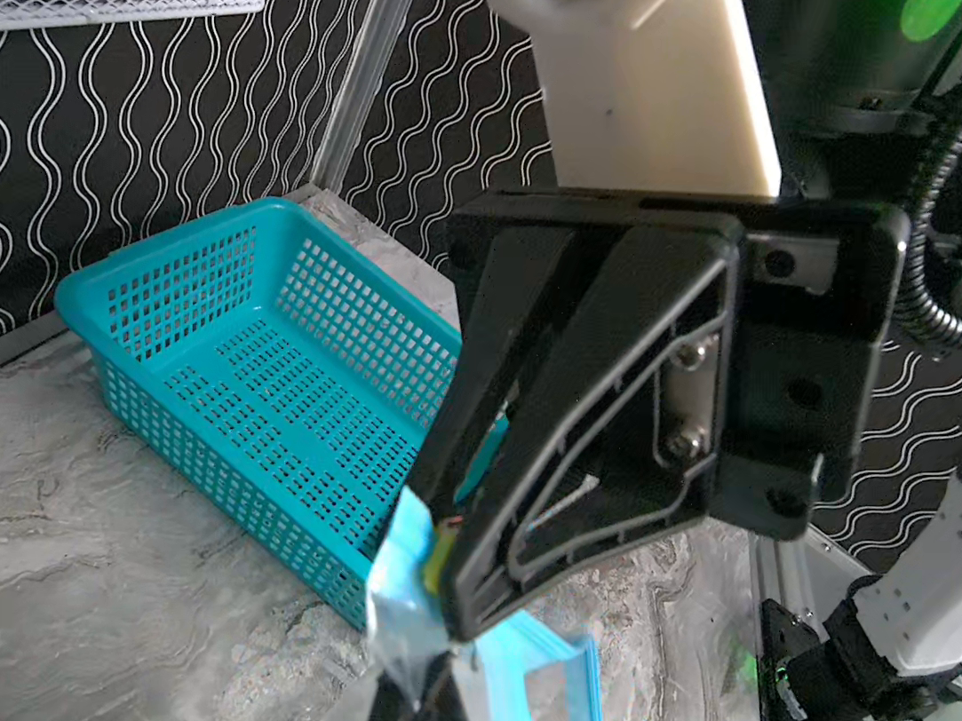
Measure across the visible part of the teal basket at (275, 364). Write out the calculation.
True span ≈ 24.8 cm
Edges: (190, 480), (377, 267)
Apparent span = √((377 - 190)² + (480 - 267)²) = 283 px
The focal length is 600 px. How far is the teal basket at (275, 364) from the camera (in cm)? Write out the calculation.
Depth = focal length · true span / apparent span = 600 · 24.8 / 283 = 52.6 cm
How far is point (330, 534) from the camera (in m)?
0.368
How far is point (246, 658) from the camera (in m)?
0.401
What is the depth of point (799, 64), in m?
0.158
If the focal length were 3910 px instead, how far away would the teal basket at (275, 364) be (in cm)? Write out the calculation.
Depth = focal length · true span / apparent span = 3910 · 24.8 / 283 = 342.6 cm
